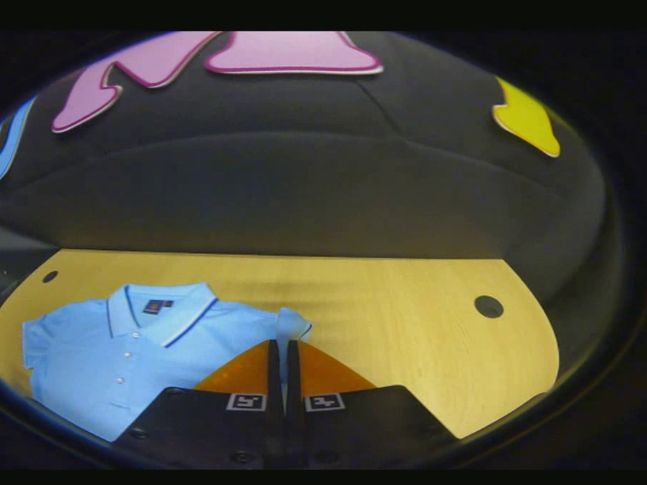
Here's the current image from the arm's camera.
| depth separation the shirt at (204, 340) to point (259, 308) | 2.6 in. |
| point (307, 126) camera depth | 7.6 in. |
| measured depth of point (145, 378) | 4.9 in. |
